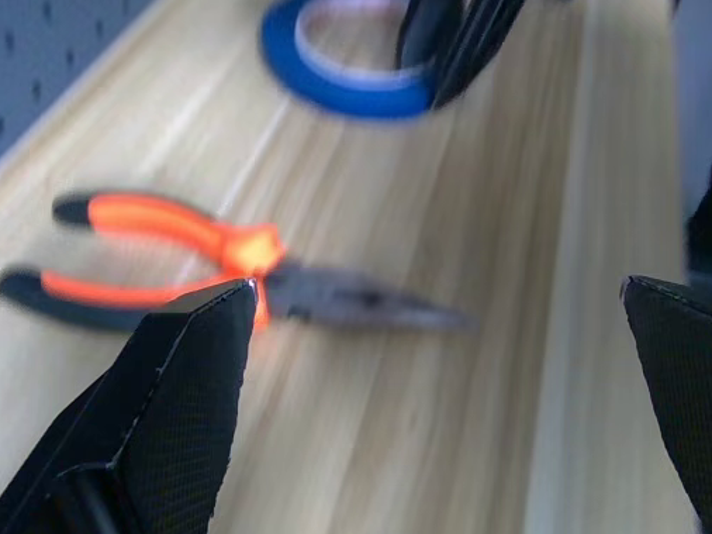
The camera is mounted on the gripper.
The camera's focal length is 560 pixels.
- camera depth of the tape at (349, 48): 290 mm
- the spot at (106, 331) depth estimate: 196 mm
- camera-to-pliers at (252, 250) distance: 206 mm
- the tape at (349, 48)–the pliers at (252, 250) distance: 142 mm
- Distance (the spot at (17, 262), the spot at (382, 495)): 158 mm
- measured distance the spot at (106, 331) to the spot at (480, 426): 132 mm
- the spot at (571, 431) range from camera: 185 mm
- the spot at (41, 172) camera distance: 238 mm
